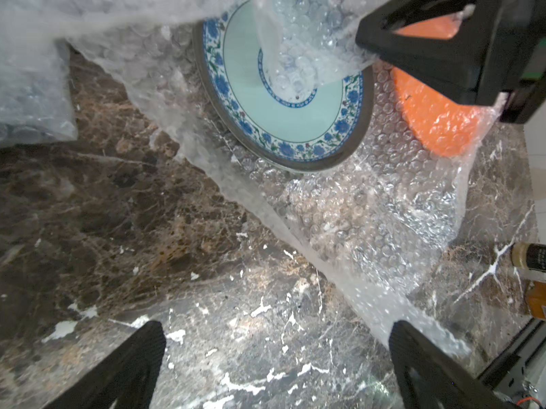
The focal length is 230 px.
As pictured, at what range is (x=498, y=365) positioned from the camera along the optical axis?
0.303 metres

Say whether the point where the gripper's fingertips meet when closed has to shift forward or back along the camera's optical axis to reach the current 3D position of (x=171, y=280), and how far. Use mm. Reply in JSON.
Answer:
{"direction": "forward", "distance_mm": 48}

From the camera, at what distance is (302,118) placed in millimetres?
185

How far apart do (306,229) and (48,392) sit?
173 millimetres

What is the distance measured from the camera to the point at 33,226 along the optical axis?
117 mm

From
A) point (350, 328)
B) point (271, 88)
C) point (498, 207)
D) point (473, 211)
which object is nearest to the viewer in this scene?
point (271, 88)

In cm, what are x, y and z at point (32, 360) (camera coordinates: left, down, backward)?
(12.0, 7.3, -11.5)

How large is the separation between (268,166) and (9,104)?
132 millimetres

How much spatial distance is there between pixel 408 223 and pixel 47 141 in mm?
286

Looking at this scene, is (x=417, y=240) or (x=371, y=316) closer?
(x=371, y=316)

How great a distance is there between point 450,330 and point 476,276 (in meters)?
0.081

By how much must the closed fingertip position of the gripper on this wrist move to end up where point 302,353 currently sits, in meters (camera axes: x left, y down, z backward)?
(-0.022, 0.059, -0.085)

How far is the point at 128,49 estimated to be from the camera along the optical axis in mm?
139

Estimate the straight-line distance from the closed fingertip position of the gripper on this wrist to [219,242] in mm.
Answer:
76

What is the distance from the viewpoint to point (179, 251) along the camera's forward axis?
14.6 centimetres

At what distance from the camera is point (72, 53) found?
0.417 ft

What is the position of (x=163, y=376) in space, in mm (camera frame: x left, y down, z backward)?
(66, 97, -139)

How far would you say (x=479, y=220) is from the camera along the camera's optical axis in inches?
11.92

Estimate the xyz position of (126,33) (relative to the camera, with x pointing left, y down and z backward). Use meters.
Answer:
(0.088, -0.097, -0.139)

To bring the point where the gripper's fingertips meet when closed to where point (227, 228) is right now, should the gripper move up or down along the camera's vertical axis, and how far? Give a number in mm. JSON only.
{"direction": "up", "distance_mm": 35}

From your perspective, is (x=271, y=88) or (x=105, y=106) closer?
(x=105, y=106)

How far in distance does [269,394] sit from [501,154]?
433 mm

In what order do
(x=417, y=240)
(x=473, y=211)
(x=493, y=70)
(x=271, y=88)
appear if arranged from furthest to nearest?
(x=473, y=211)
(x=417, y=240)
(x=271, y=88)
(x=493, y=70)

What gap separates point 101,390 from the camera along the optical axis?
6.4 centimetres

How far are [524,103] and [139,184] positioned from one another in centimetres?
21.4

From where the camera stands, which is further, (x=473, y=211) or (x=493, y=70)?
(x=473, y=211)

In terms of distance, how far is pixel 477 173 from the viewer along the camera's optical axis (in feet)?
0.998
